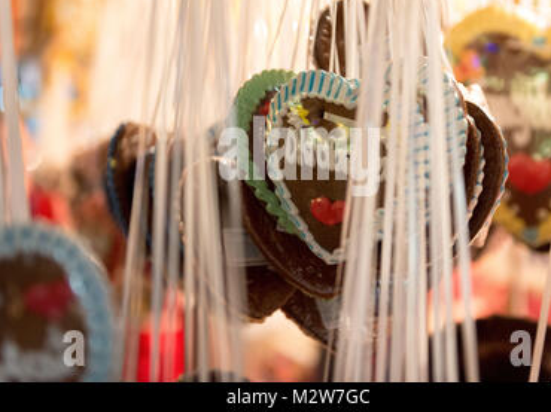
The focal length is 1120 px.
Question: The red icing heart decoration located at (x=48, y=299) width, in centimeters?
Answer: 2.3

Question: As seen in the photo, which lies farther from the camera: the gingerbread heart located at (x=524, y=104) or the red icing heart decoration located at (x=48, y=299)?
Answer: gingerbread heart

